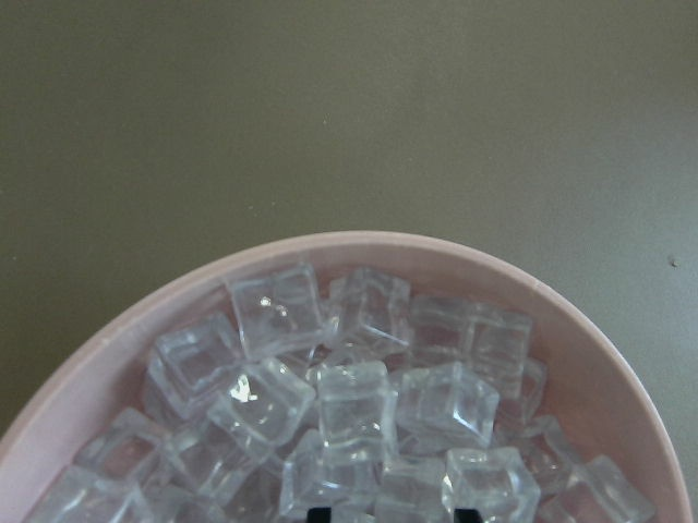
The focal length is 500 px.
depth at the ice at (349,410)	16 centimetres
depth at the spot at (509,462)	16 centimetres
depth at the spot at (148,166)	22 centimetres
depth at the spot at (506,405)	17 centimetres
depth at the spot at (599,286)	27 centimetres
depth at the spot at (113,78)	22 centimetres
